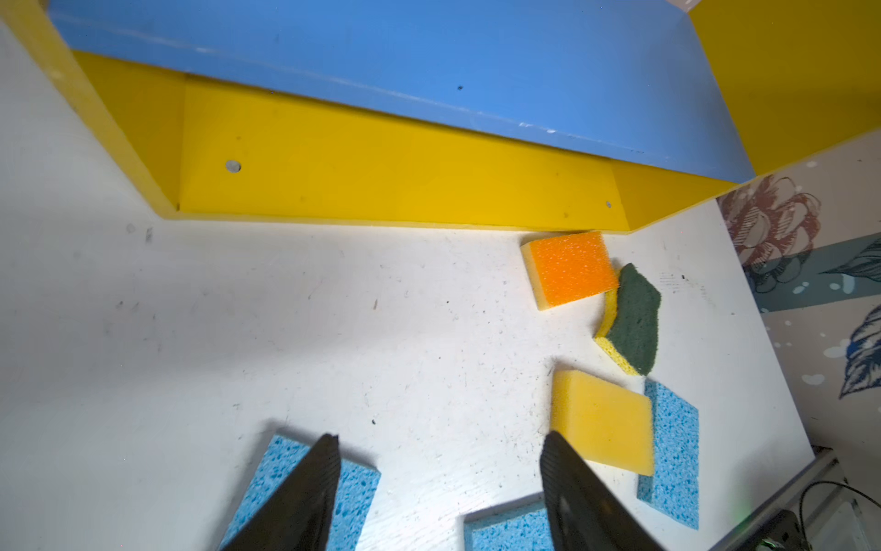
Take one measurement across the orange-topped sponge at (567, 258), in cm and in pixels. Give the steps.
Actual span: about 6.7 cm
Edges: (561, 236), (579, 298)
Span in pixels = sqrt((579 - 561)^2 + (298 - 236)^2) = 65 px
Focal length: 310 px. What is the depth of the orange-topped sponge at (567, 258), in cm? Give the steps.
Depth = focal length * actual span / span in pixels = 310 * 6.7 / 65 = 32.0 cm
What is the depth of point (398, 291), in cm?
27.1
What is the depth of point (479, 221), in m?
0.318
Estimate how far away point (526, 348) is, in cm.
31.2
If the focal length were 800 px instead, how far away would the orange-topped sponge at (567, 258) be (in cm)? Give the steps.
Depth = focal length * actual span / span in pixels = 800 * 6.7 / 65 = 82.5 cm
